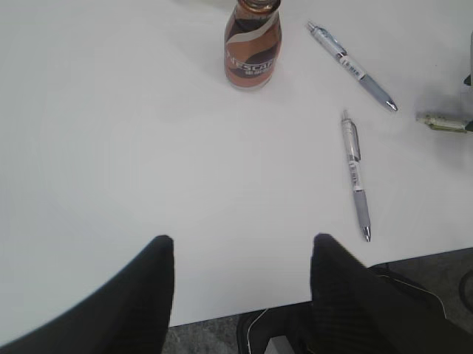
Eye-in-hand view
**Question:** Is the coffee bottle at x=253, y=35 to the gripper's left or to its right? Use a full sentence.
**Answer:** Aligning the TCP with the coffee bottle at x=253, y=35 requires a shift to the right.

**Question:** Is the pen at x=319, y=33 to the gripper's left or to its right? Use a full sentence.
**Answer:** Aligning the TCP with the pen at x=319, y=33 requires a shift to the right.

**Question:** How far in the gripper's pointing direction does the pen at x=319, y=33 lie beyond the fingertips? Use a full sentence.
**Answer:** The along-axis distance from the fingertips to the pen at x=319, y=33 works out to 36.8 centimetres.

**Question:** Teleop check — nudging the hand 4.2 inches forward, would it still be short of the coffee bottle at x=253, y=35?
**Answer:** yes

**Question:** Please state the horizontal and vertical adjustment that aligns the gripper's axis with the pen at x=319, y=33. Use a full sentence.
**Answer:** The sideways and vertical offset from the gripper's axis to the pen at x=319, y=33 is 9.5 centimetres to the right and 6.3 centimetres up.

